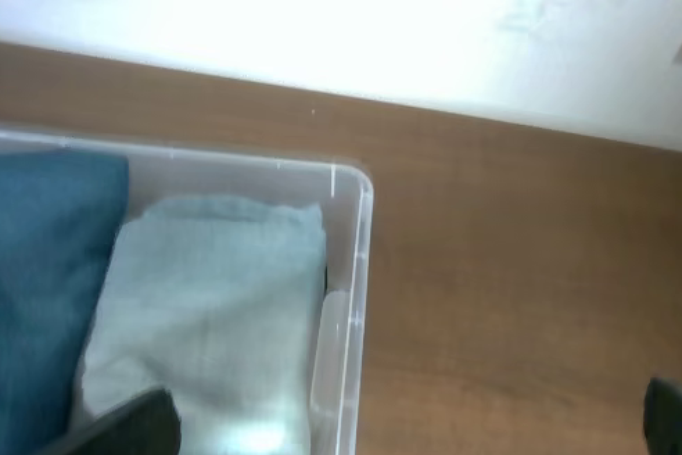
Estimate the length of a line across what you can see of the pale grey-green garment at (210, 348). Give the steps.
Physical span ≈ 13.1 cm
Edges: (89, 338), (307, 357)
Span in pixels = √((307 - 89)² + (357 - 338)²) = 219 px
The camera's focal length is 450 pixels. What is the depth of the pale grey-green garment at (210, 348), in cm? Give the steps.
Depth = focal length · physical span / span in pixels = 450 · 13.1 / 219 = 26.9 cm
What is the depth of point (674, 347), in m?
0.452
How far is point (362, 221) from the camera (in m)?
0.324
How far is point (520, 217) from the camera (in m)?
0.547
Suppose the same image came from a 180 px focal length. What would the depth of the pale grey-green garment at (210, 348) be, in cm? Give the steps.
Depth = focal length · physical span / span in pixels = 180 · 13.1 / 219 = 10.8 cm
